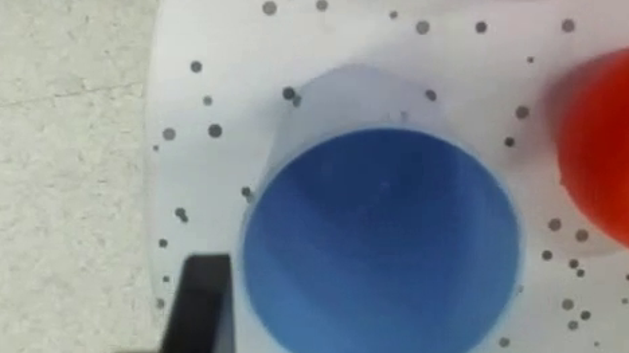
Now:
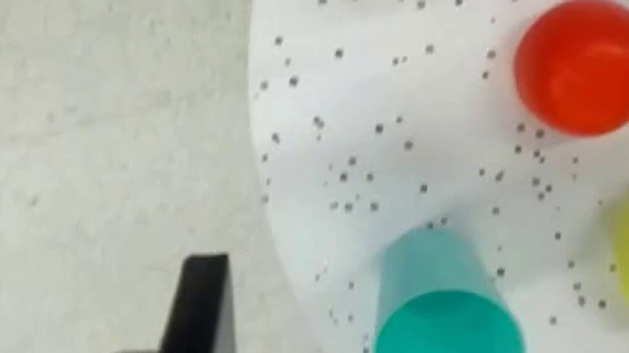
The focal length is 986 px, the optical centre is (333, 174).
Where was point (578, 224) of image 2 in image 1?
out of view
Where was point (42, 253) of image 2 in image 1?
out of view
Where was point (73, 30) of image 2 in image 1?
out of view
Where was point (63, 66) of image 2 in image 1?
out of view
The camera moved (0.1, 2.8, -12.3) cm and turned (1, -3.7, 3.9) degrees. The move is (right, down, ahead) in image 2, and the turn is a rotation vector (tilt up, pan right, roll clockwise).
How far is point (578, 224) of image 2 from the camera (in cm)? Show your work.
Match in image 1: out of view, so can't triangulate
Depth: about 36.0 cm
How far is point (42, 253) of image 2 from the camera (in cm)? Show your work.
Match in image 1: out of view, so can't triangulate
Depth: about 99.1 cm
